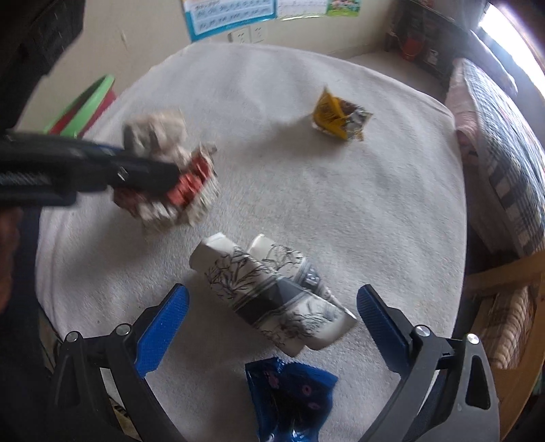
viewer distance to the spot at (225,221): 15.9cm
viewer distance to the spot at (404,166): 17.9cm
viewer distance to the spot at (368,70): 24.4cm
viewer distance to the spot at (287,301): 9.4cm
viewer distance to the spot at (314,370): 9.9cm
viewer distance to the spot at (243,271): 9.9cm
